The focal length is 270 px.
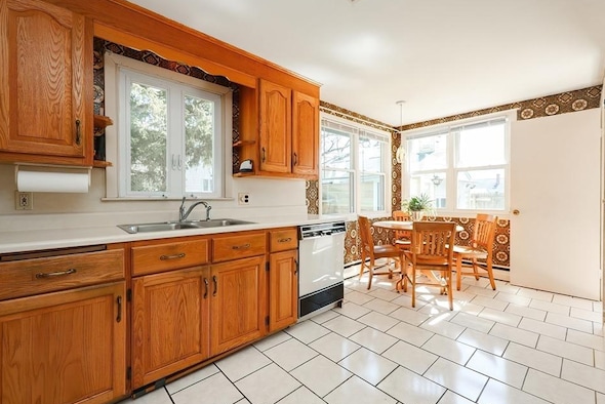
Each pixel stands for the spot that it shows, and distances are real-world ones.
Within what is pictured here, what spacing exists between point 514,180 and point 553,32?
186cm

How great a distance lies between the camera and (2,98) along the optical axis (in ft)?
4.83

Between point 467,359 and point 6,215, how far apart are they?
3.15m

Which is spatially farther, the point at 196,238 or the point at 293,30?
the point at 293,30

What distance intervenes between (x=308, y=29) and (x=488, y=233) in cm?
309

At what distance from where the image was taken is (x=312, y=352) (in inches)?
80.4

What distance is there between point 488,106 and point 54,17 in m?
4.73

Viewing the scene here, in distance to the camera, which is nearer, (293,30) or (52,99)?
(52,99)

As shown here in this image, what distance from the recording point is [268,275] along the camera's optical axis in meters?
2.19

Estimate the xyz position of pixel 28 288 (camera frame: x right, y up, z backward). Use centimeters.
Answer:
(-127, -40, -130)

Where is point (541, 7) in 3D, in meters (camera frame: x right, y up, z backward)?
(1.70, 1.37, -1.85)

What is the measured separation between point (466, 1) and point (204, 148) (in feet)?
7.76

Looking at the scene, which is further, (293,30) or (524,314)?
(524,314)

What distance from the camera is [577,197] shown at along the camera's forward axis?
2.97 meters

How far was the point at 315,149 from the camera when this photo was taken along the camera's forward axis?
3054mm

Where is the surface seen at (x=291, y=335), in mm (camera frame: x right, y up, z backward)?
(-86, -1139, -2301)

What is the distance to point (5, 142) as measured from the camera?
1.49 metres

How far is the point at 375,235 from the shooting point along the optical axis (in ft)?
14.8

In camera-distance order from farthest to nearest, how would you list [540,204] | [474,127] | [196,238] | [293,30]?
1. [474,127]
2. [540,204]
3. [293,30]
4. [196,238]

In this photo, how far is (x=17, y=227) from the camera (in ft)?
5.65

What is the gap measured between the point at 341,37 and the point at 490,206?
3.35 meters

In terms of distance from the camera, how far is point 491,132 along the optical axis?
13.0 ft

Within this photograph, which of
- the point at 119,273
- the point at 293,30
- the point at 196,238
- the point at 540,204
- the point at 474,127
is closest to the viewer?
the point at 119,273
